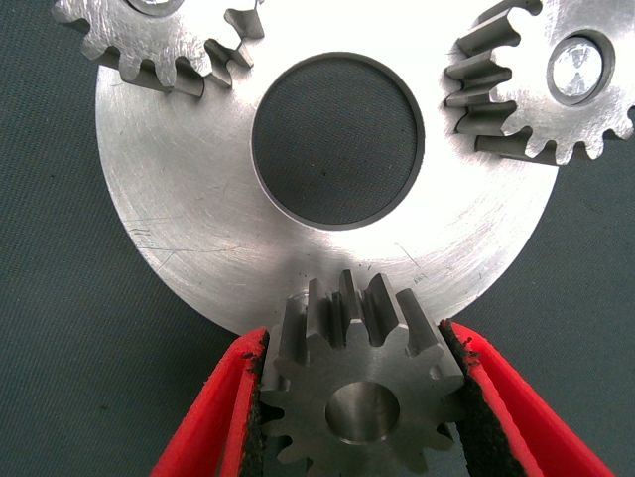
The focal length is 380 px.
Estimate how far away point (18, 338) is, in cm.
13.0
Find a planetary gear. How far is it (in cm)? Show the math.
Position in the image: (362, 375)
Edge pixels: (264, 373), (461, 373)
Span in the image = 461 - 264 = 197 px
True span: about 3.9 cm
Depth = focal length * true span / span in the image = 380 * 3.9 / 197 = 7.5 cm
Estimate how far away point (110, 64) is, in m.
0.08
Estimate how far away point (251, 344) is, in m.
0.08
